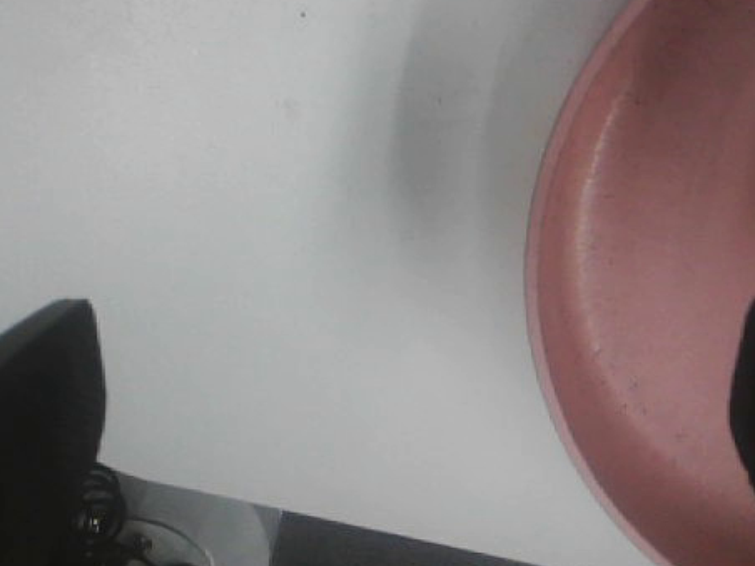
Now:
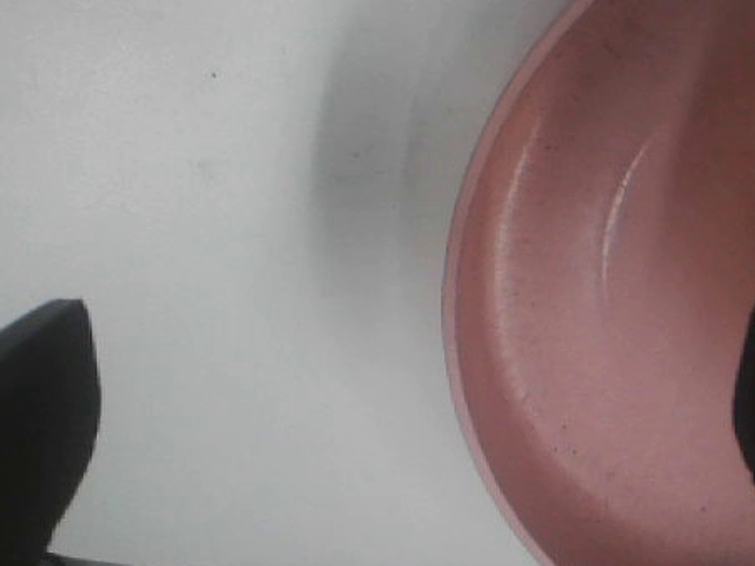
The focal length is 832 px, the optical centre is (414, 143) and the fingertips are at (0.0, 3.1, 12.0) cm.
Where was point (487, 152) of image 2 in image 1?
[578, 101]
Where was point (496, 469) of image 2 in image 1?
[570, 420]
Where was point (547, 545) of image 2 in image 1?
[615, 497]
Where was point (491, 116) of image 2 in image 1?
[586, 64]
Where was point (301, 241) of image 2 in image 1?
[381, 185]
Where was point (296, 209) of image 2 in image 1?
[377, 153]
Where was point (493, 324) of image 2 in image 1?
[572, 277]
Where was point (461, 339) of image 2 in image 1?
[541, 291]
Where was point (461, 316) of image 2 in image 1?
[542, 268]
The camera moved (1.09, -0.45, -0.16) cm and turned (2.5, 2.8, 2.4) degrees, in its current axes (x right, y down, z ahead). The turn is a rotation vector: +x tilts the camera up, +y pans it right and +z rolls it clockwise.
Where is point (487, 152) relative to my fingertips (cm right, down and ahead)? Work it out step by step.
Same point in image 1: (578, 101)
Lens distortion: small
Without the rotation = (578, 101) rotated by (-2.5, -2.8, -2.4) degrees = (535, 132)
Shift in x = 535 - 487 = 48 px
Pixels from centre = 535 - 414 = 121 px
Depth = (focal length * move right - pixels from centre * move ahead) / shift = (832 * 1.09 - 121 * (-0.16)) / 48 = (906.88 - (-19.36)) / 48 = 926.24 / 48 = 19.3 cm
Right of the camera = (x - centre x) * depth / focal length = (487 - 414) * 19.3 / 832 = 1.7 cm
Down from the camera = (y - centre y) * depth / focal length = (152 - 143) * 19.3 / 832 = 0.2 cm
From the fingertips = (right, down, depth) - fingertips = (1.7, 0.2, 19.3) - (0.0, 3.1, 12.0) = (1.7, -2.9, 7.3) cm
Would the fingertips close on that exact spot? no
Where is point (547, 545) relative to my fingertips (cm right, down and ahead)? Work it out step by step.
Same point in image 1: (615, 497)
Lens distortion: small
Without the rotation = (615, 497) rotated by (-2.5, -2.8, -2.4) degrees = (591, 528)
Shift in x = 591 - 547 = 44 px
Pixels from centre = 591 - 414 = 177 px
Depth = (focal length * move right - pixels from centre * move ahead) / shift = (832 * 1.09 - 177 * (-0.16)) / 44 = (906.88 - (-28.32)) / 44 = 935.2 / 44 = 21.3 cm
Right of the camera ~ 3.3 cm
Down from the camera ~ 10.1 cm
From the fingertips = (right, down, depth) - fingertips = (3.3, 10.1, 21.3) - (0.0, 3.1, 12.0) = (3.3, 7.0, 9.3) cm
Would the fingertips close on that exact spot? no
